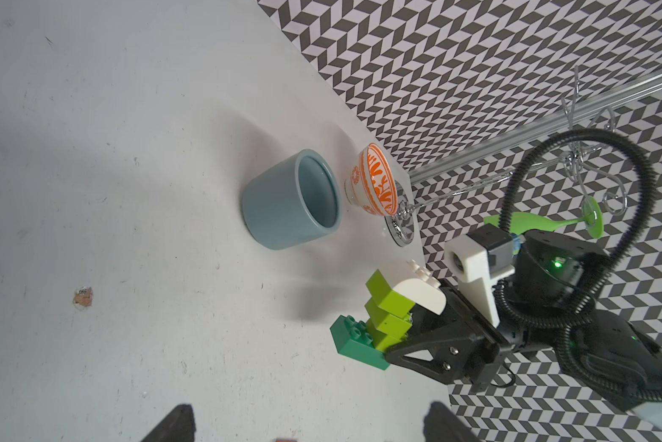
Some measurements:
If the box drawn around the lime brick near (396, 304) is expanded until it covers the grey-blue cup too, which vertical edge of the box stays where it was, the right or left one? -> right
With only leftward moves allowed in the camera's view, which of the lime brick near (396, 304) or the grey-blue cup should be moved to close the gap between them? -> the lime brick
